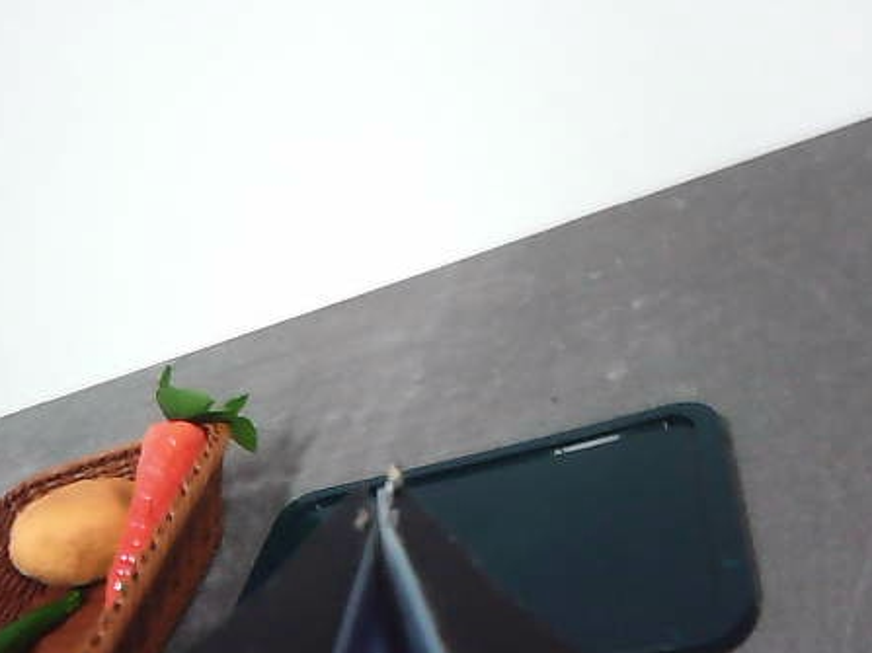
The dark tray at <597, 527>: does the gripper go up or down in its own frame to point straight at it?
down
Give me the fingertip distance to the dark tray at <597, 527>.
32.2cm
